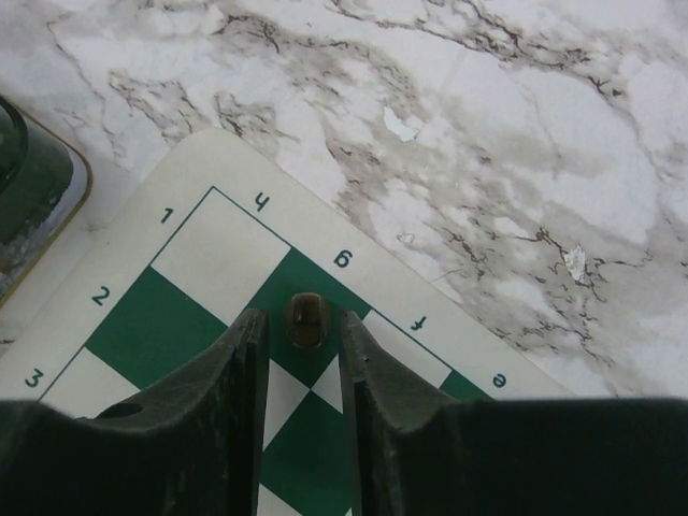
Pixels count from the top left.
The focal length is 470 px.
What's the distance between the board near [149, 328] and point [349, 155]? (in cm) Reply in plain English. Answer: I get 9.8 cm.
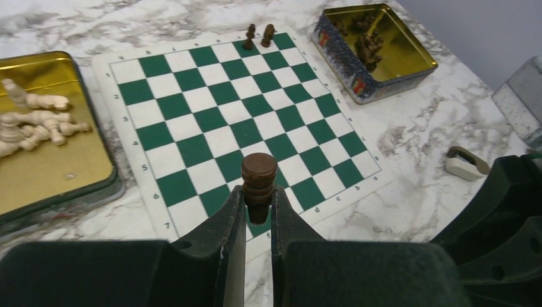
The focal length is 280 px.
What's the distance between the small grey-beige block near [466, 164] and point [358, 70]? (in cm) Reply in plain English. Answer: I get 23.2 cm.
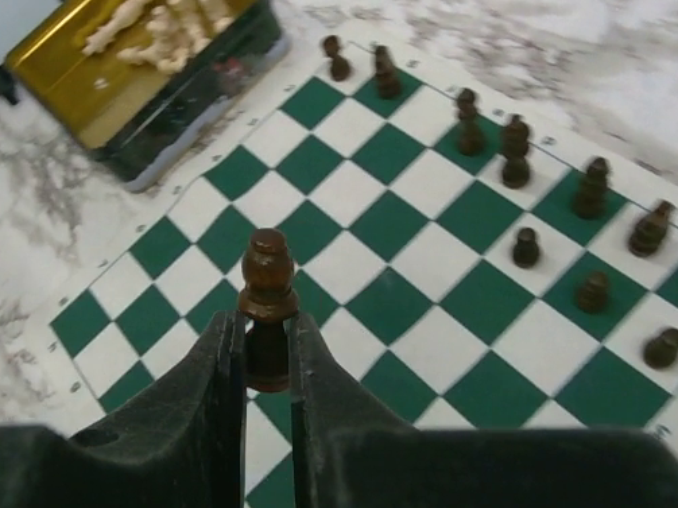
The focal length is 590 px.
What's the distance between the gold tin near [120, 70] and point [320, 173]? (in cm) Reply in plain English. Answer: I get 22.5 cm.
